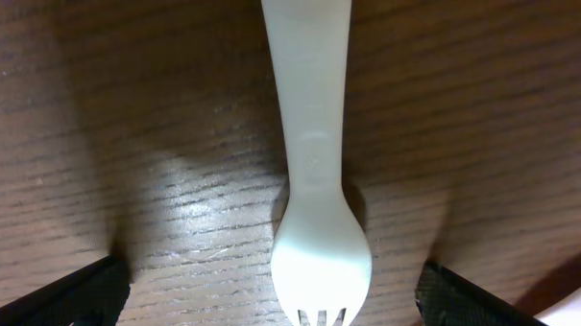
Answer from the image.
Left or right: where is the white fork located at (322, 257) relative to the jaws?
Should be right.
